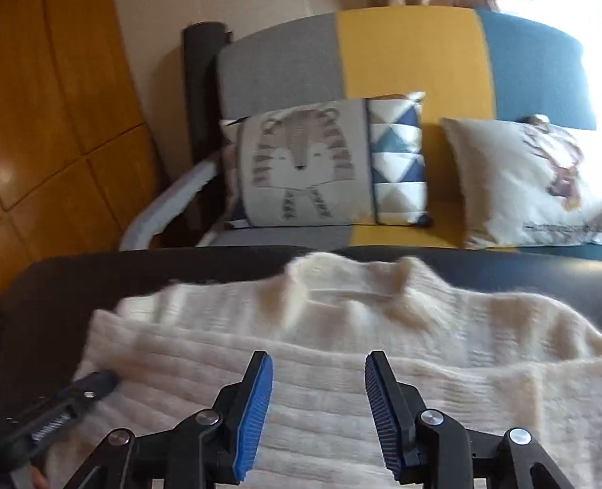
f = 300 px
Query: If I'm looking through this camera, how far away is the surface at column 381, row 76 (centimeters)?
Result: Approx. 66.1 centimetres
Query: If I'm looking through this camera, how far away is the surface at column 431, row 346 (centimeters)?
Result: Approx. 18.6 centimetres
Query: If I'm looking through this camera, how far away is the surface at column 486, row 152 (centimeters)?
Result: Approx. 54.4 centimetres
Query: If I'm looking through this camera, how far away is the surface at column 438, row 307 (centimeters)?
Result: Approx. 20.4 centimetres
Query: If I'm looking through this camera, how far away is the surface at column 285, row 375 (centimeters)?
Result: Approx. 18.1 centimetres
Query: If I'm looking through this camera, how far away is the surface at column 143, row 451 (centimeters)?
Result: Approx. 6.0 centimetres
